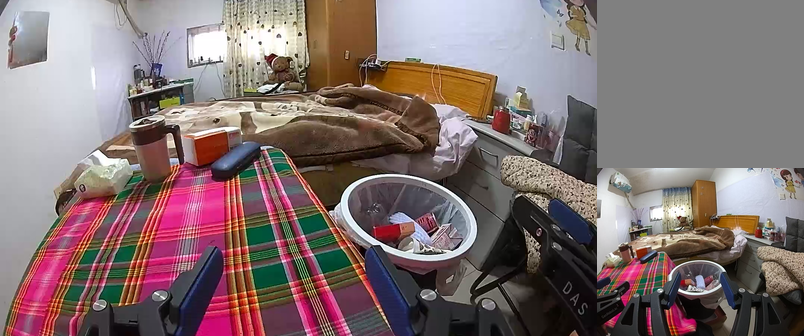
Can you tell how far the surface at 705,209 is from the camera? No need to be exact. Reply in plain English.
=> It's about 209 centimetres away.
Roughly how far is the surface at 705,209 from the surface at 747,208 in the actual scene? No need to be exact. Reply in plain English.
=> I get 121 centimetres.
dist the surface at 684,206 to the surface at 654,191? No need to be exact. Reply in plain English.
=> I'd say 129 centimetres.
